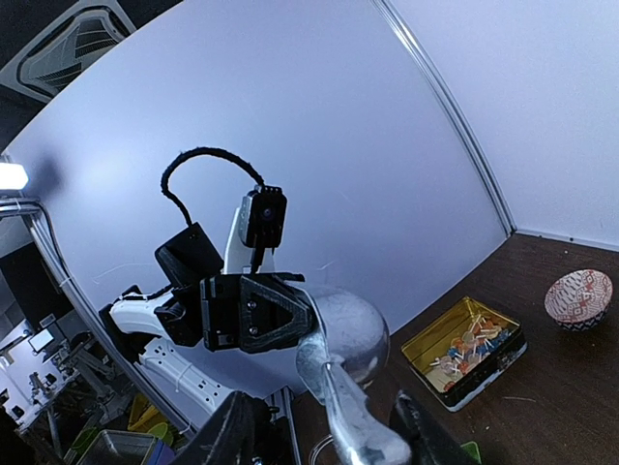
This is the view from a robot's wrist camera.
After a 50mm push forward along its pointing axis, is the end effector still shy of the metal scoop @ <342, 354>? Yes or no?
no
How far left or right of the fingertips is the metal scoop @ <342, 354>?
right: 10mm
